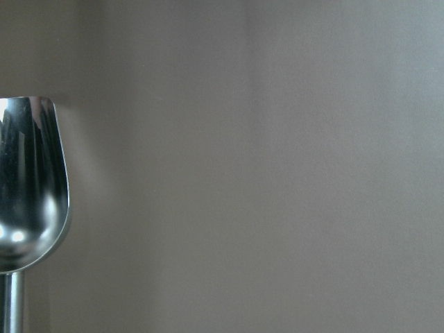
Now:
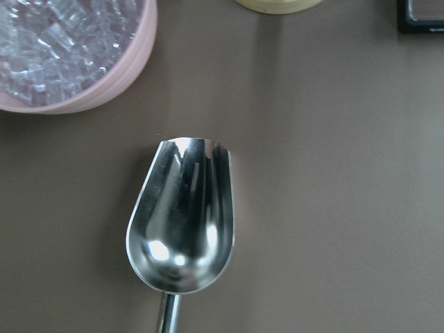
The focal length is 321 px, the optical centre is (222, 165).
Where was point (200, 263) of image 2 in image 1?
[42, 235]
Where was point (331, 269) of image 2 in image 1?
[192, 215]
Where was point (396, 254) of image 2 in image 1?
[253, 187]
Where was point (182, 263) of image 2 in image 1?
[21, 239]
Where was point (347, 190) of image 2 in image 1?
[197, 131]
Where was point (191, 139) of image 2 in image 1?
[10, 100]
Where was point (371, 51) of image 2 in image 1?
out of view
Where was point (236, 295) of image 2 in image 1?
[97, 261]
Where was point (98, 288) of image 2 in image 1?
out of view
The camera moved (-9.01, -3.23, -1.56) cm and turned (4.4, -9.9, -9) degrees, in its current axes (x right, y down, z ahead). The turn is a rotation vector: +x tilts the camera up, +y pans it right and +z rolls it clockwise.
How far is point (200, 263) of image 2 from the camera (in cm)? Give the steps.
In image 1: (42, 235)
Lens distortion: small
With the camera's turn undone = (42, 235) rotated by (-4.4, 9.9, 9) degrees = (97, 231)
Disparity in x = 97 - 200 = -103 px
Pixels from centre = 97 - 222 = -125 px
Depth = (focal length * move right - pixels from centre * move ahead) / disparity = (321 * (-9.01) - (-125) * (-1.56)) / (-103) = (-2892.21 - 195) / (-103) = -3087.21 / (-103) = 30.0 cm
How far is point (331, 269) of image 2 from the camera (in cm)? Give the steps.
In image 1: (192, 215)
Lens distortion: small
With the camera's turn undone = (192, 215) rotated by (-4.4, 9.9, 9) degrees = (238, 239)
Disparity in x = 238 - 331 = -93 px
Pixels from centre = 238 - 222 = 16 px
Depth = (focal length * move right - pixels from centre * move ahead) / disparity = (321 * (-9.01) - 16 * (-1.56)) / (-93) = (-2892.21 - (-24.96)) / (-93) = -2867.25 / (-93) = 30.8 cm
